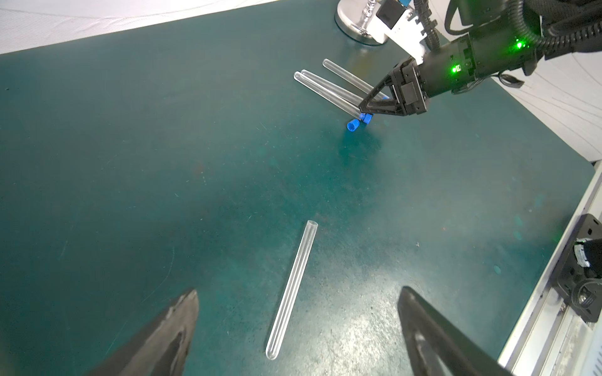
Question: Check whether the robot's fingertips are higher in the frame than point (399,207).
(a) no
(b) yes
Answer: a

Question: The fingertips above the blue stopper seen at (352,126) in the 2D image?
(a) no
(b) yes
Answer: a

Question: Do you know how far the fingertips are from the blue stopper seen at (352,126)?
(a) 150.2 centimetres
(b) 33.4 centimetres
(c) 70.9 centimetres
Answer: b

